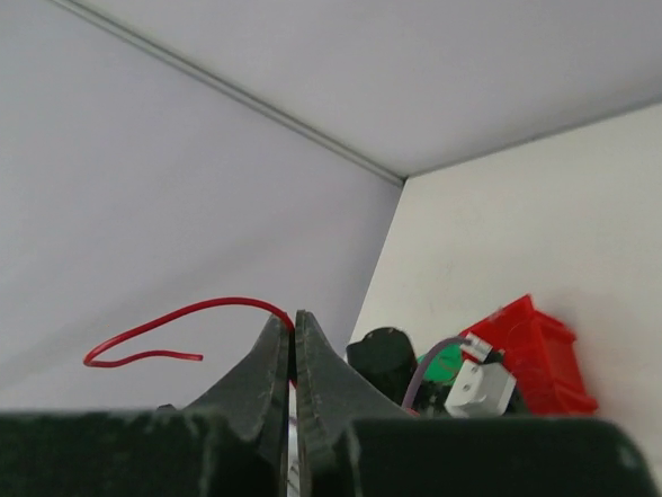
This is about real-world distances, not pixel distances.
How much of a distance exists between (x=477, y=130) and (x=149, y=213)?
664mm

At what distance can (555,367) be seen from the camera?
56.0 cm

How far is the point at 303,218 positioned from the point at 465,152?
14.90 inches

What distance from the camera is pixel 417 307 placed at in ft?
3.10

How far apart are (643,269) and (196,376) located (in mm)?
820

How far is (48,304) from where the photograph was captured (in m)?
0.91

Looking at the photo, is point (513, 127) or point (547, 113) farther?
point (513, 127)

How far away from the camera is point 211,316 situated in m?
1.03

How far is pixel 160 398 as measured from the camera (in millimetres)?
978

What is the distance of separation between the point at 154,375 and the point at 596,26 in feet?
3.10

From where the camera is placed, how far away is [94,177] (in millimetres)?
950

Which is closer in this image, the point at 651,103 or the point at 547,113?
the point at 651,103

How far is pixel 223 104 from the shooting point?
1.06 meters

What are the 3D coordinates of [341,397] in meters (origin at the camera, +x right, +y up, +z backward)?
(0.002, -0.025, -0.080)

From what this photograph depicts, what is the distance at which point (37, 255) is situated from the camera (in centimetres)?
90.2

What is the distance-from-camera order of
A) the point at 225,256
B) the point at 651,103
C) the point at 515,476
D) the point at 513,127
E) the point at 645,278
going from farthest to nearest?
the point at 225,256 → the point at 513,127 → the point at 651,103 → the point at 645,278 → the point at 515,476

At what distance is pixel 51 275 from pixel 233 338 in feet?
1.28

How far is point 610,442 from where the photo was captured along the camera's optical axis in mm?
33

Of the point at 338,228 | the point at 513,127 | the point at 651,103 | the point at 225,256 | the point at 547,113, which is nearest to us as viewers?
the point at 651,103

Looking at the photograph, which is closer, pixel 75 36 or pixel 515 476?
pixel 515 476

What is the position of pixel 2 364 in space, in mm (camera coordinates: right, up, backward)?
(-622, -220, -871)

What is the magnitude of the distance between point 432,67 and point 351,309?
590 mm

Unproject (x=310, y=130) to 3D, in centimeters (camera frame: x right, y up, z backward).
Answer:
(-5.0, 27.3, -113.1)
